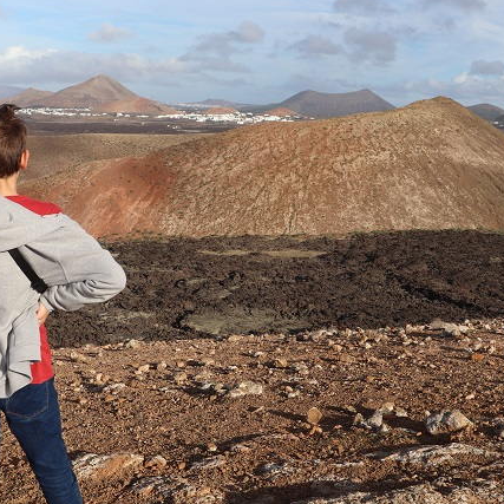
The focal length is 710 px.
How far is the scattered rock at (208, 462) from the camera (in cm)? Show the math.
Endpoints: (190, 468), (226, 459)
Real span: about 23.1 cm
Span in pixels = sqrt((226 - 190)^2 + (468 - 459)^2) = 37 px
Distance from the camera = focal length * real span / span in pixels = 710 * 23.1 / 37 = 443.3 cm
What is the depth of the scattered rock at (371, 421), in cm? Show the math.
Endpoints: (352, 424), (387, 424)
Real span: about 24.0 cm
Span in pixels = 387 - 352 = 35 px
Distance from the camera = focal length * real span / span in pixels = 710 * 24.0 / 35 = 486.9 cm
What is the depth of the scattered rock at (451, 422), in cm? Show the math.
Endpoints: (424, 427), (469, 419)
Real span: about 30.5 cm
Span in pixels = sqrt((469 - 424)^2 + (427 - 419)^2) = 46 px
Distance from the camera = focal length * real span / span in pixels = 710 * 30.5 / 46 = 470.8 cm
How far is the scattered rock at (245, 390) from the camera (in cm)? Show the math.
Endpoints: (228, 391), (263, 387)
Real span: about 30.7 cm
Span in pixels = sqrt((263 - 228)^2 + (391 - 387)^2) = 35 px
Distance from the camera = focal length * real span / span in pixels = 710 * 30.7 / 35 = 622.8 cm
